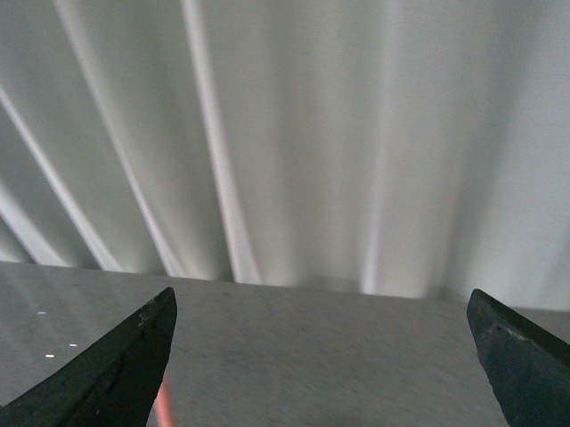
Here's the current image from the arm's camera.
**What distance is the surface at (92, 105) from the camera at?**
Approximately 44.1 cm.

**What's the z-distance of the surface at (347, 239) from the camera?**
It's 51.5 cm away.

**From the camera, how far is the surface at (145, 173)?**
Approximately 46.1 cm.

